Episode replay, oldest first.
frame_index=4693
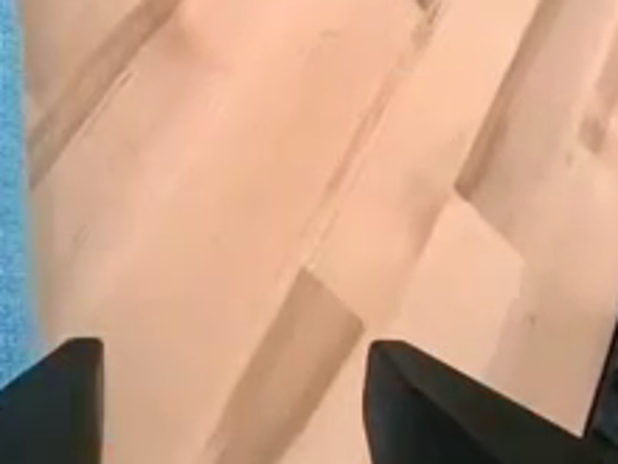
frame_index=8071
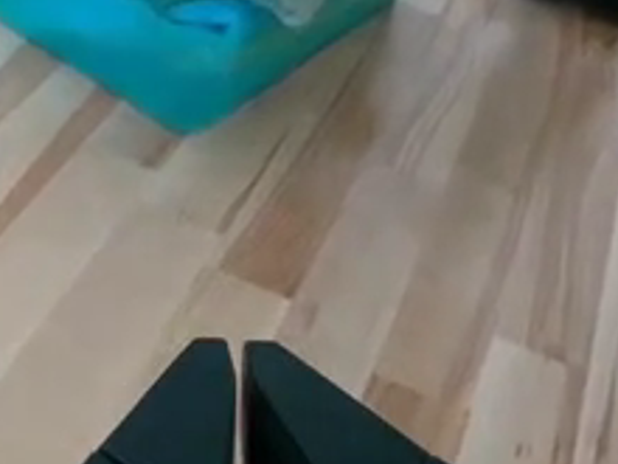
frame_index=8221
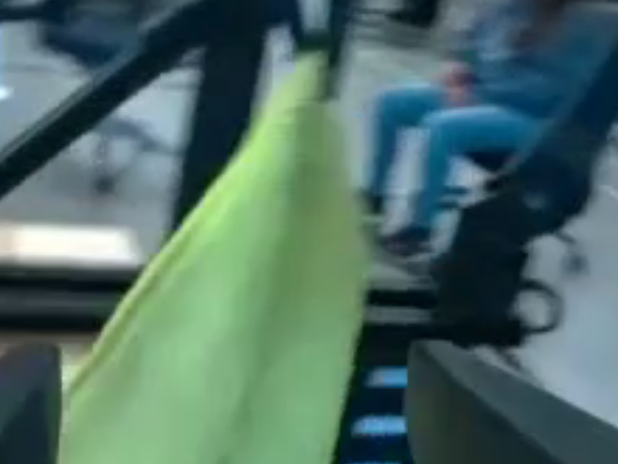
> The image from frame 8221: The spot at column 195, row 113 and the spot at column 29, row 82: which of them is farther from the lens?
The spot at column 29, row 82
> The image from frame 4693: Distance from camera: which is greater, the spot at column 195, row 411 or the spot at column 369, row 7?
The spot at column 369, row 7
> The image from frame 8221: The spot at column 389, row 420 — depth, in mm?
709 mm
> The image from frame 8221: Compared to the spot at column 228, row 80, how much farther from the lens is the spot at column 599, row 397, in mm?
2178 mm
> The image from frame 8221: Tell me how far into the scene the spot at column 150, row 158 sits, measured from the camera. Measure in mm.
3733 mm
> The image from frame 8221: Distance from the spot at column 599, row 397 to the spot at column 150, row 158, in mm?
1938 mm
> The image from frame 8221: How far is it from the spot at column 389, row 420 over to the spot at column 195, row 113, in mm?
290 mm
